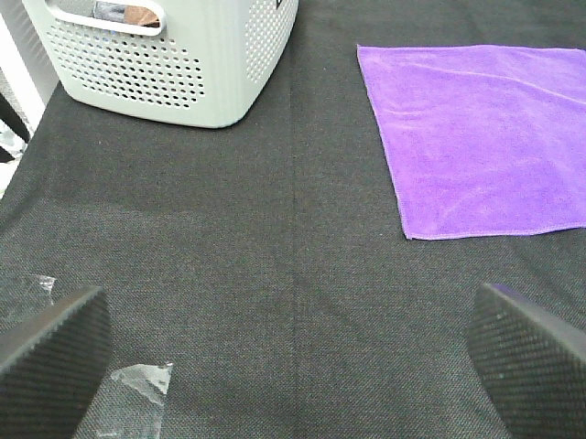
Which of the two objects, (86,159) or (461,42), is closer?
(86,159)

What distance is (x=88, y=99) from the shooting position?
53.7 centimetres

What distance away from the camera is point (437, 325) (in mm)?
387

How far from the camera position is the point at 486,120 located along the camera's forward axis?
55.4 centimetres

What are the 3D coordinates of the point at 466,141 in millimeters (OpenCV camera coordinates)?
(205, -68, 531)

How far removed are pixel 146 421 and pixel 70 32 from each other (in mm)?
372

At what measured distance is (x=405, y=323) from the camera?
0.388m

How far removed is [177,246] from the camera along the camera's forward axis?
1.417ft

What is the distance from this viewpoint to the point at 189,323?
0.384 m

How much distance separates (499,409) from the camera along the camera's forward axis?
0.109 meters

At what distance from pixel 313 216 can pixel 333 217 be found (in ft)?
0.067

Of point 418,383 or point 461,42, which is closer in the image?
point 418,383

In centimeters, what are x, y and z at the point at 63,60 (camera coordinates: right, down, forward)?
(-24.7, -15.1, 49.5)

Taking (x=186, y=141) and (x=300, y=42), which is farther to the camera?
(x=300, y=42)

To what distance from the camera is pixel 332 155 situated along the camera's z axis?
1.688 feet

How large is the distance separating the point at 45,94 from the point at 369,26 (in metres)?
0.465

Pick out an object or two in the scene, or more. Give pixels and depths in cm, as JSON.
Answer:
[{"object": "grey perforated basket", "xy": [166, 55], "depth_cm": 45.5}]

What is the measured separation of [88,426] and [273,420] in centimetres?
13.4
